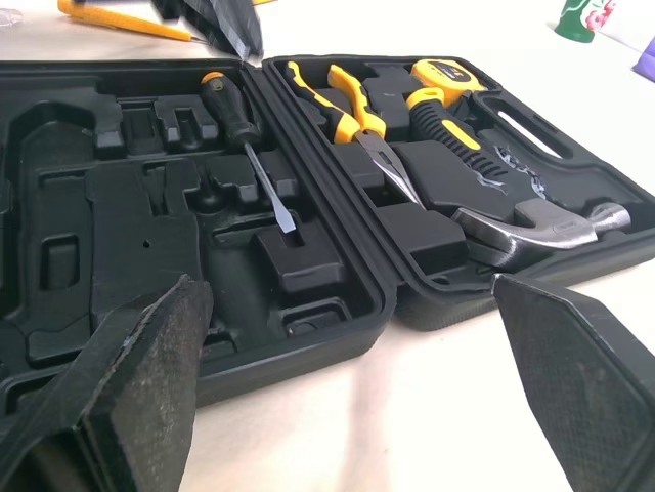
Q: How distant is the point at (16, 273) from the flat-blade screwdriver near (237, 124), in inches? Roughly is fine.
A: 5in
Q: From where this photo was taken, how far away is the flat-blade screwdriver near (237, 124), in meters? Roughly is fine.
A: 0.24m
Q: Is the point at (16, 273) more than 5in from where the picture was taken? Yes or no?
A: Yes
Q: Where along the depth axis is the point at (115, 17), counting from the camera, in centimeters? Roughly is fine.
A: 36cm
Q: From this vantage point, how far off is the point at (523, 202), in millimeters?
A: 223mm
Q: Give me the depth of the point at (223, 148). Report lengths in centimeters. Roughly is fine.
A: 24cm
